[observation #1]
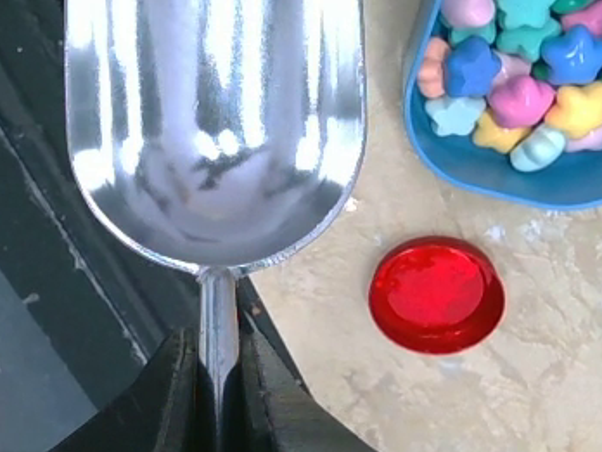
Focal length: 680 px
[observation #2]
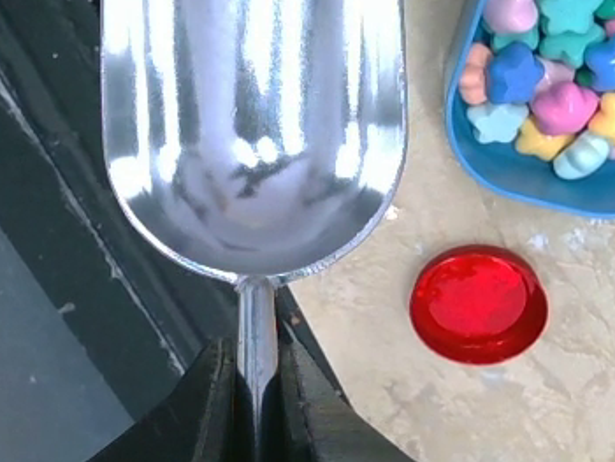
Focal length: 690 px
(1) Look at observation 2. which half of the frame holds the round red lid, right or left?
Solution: right
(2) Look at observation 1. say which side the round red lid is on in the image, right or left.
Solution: right
